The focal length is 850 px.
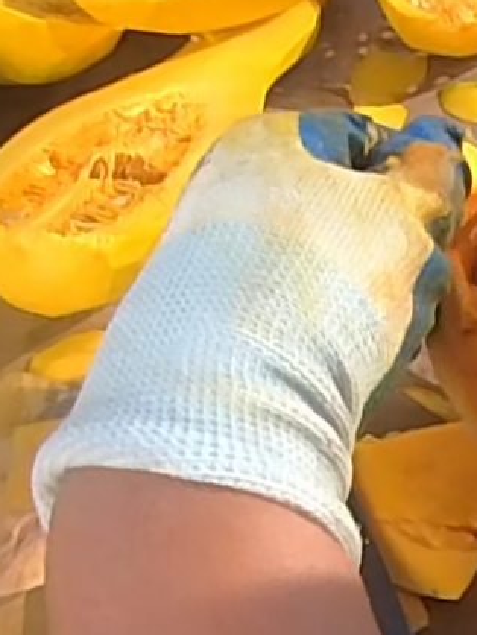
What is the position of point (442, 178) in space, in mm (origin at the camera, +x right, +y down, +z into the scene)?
(51, -35, 205)

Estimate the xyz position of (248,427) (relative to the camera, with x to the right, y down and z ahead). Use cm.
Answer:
(0.2, 1.9, 15.5)

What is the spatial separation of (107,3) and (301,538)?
32.8cm

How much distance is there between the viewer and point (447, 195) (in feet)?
0.664

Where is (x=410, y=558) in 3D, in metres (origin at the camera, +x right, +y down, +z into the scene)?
(0.059, 0.080, 0.295)

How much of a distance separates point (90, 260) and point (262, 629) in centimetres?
20.0

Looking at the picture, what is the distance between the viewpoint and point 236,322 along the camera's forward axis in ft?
0.541

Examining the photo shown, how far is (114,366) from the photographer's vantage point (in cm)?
17.2

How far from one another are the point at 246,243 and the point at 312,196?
0.019 metres

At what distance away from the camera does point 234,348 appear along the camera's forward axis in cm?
16.2

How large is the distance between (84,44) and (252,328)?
1.009ft

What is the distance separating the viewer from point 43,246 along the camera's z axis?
32.3 centimetres

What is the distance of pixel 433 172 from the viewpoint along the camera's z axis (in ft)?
0.674

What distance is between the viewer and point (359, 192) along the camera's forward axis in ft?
0.618

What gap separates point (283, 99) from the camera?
50.2 cm

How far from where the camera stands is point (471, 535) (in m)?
0.293
